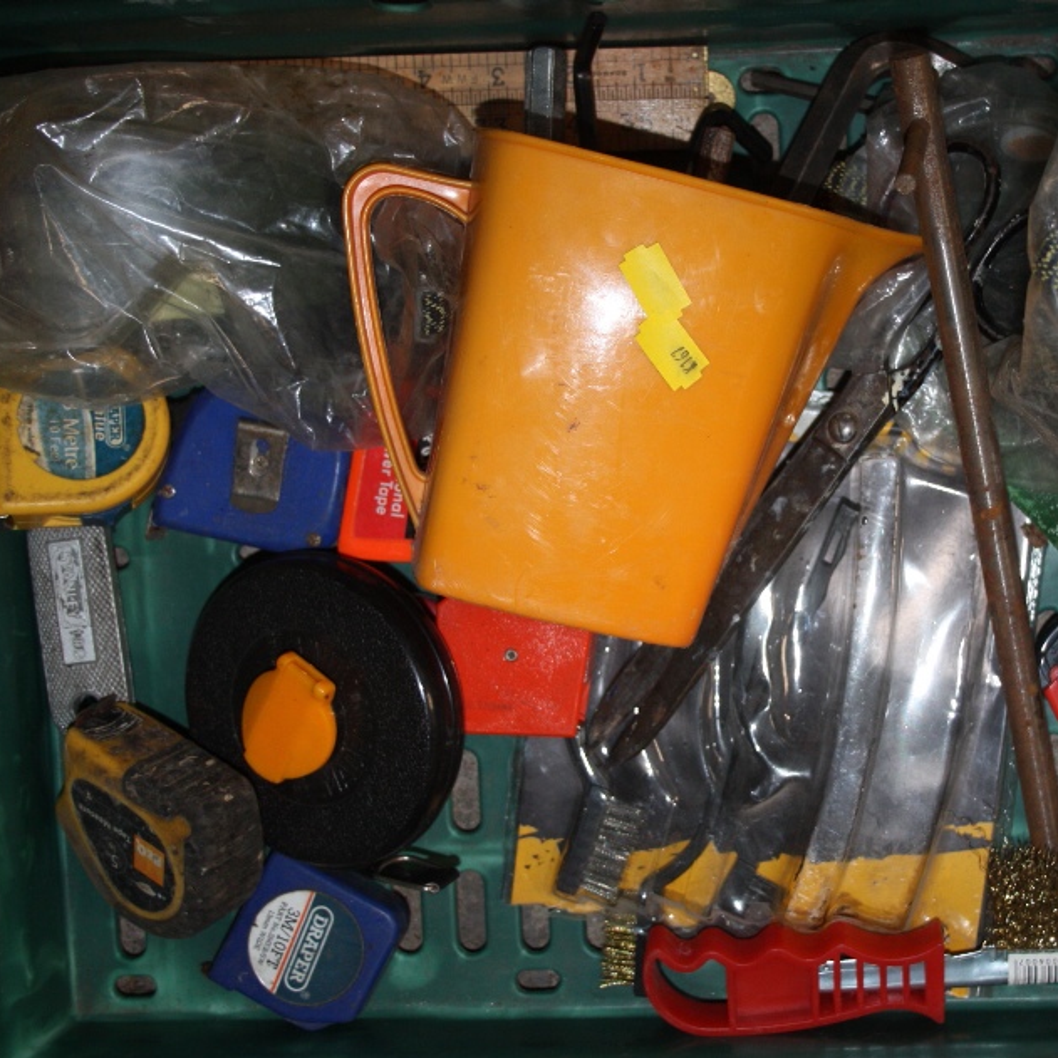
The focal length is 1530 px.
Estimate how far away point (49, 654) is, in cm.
69.7
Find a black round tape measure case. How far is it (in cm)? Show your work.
Pixel: (352, 683)
Edges: (262, 555), (399, 847)
Span in pixels = √((399 − 262)² + (847 − 555)²) = 323 px
True span ≈ 13.9 cm
Distance from the camera = focal length × true span ÷ span in pixels = 1530 × 13.9 ÷ 323 = 65.8 cm
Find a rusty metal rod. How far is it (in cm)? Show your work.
Pixel: (980, 440)
Edges: (906, 57), (1053, 849)
Span in pixels = √((1053 − 906)² + (849 − 57)²) = 806 px
True span ≈ 31.2 cm
Distance from the camera = focal length × true span ÷ span in pixels = 1530 × 31.2 ÷ 806 = 59.2 cm
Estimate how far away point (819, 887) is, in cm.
68.3
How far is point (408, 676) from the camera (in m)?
0.648
